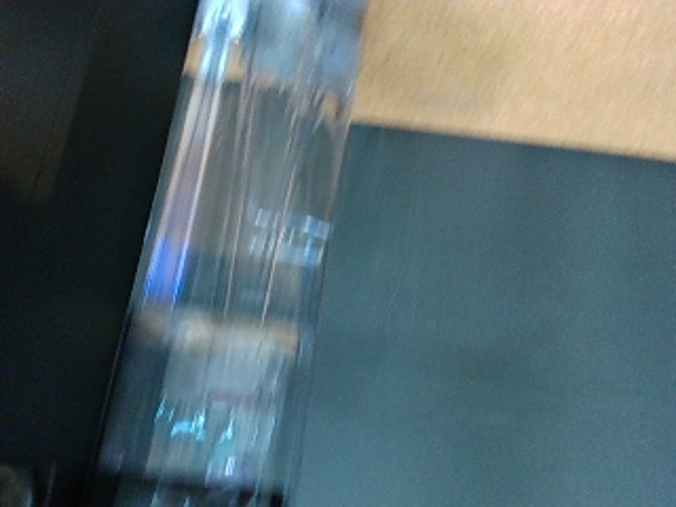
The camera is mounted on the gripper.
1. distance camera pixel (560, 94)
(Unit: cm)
Looks like 44 centimetres.
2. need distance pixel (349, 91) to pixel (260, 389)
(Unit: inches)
That's roughly 6 inches.
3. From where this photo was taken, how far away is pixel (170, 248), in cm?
The camera is 27 centimetres from pixel (170, 248).
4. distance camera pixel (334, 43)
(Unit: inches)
Approximately 12 inches.
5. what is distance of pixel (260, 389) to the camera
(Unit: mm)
The depth is 263 millimetres.
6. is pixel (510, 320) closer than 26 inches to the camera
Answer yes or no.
Yes
